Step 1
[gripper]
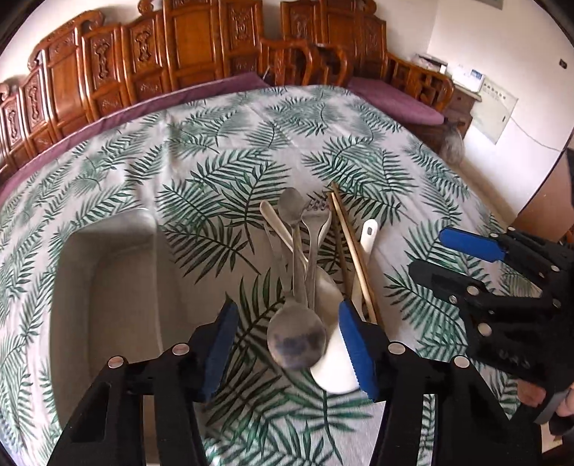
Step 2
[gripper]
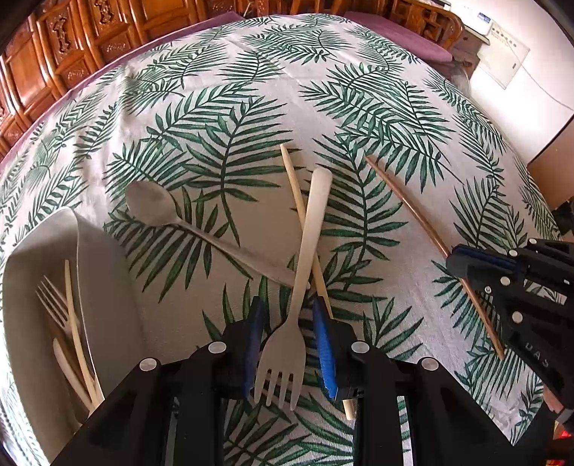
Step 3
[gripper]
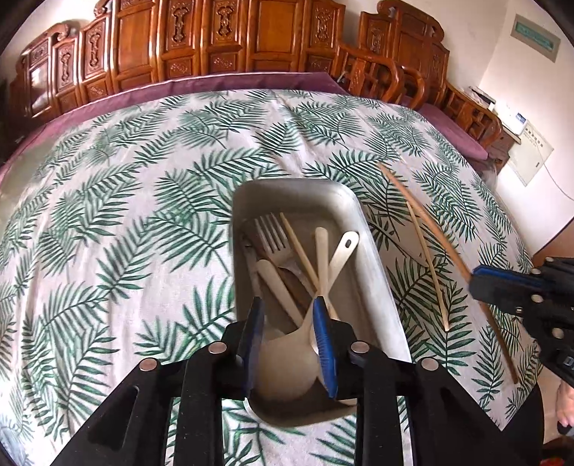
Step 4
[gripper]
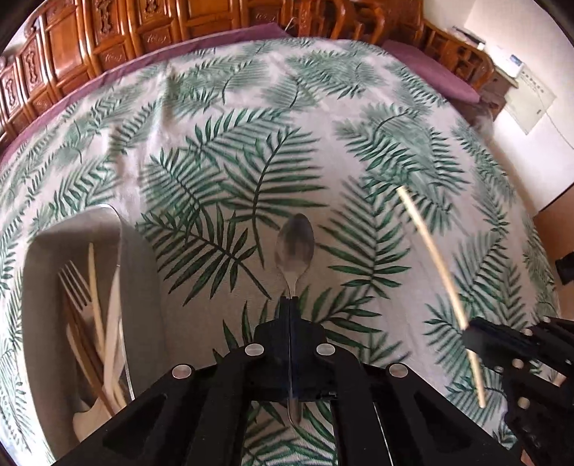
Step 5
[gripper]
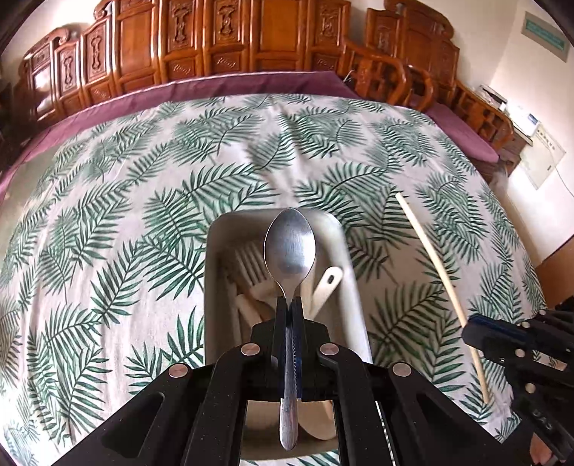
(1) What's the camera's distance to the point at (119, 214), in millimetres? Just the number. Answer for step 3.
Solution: 237
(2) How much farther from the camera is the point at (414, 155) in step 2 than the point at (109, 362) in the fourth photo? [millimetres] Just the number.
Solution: 73
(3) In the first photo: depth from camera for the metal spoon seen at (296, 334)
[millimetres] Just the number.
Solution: 151
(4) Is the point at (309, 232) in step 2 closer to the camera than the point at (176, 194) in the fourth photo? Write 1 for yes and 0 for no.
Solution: 1
